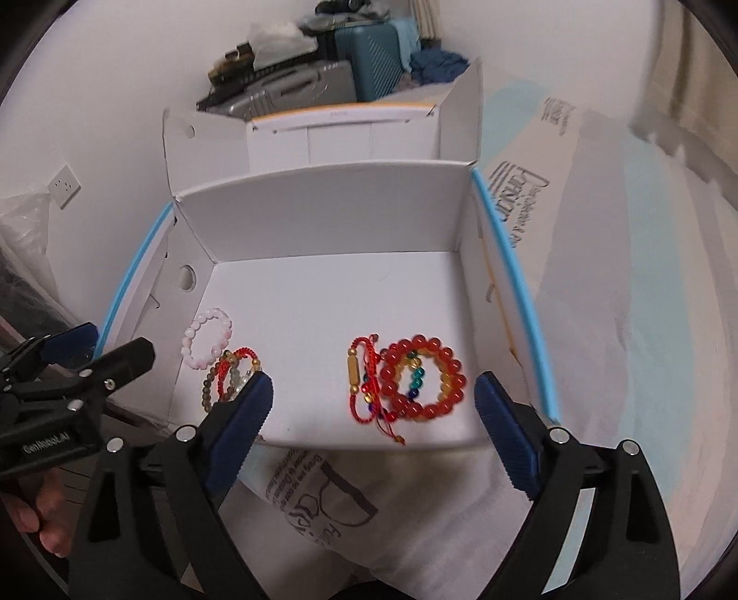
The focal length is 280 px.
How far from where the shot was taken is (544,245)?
13.10 inches

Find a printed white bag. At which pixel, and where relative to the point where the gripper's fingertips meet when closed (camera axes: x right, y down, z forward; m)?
(322,499), offset (-0.049, 0.139, 0.075)

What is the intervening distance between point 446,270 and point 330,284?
131mm

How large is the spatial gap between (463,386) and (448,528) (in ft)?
0.424

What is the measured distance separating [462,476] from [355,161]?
29.7cm

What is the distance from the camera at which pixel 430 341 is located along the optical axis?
0.800ft

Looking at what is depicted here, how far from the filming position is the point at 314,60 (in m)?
0.644

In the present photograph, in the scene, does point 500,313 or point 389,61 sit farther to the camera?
point 389,61

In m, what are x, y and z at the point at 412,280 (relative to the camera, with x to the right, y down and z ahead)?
(0.039, -0.022, 0.310)

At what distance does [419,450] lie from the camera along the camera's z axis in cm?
21.5

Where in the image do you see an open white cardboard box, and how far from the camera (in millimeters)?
(331, 207), 283 millimeters

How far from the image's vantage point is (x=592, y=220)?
0.364 metres

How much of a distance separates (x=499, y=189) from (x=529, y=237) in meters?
0.119

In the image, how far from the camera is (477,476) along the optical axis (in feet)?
0.648

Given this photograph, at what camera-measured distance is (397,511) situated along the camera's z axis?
19.1cm

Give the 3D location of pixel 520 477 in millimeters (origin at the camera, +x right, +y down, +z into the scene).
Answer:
(42, 52, 64)

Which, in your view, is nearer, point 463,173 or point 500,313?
point 500,313

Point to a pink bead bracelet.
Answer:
[206,337]

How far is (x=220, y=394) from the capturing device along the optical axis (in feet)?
0.810

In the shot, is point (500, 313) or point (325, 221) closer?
point (500, 313)
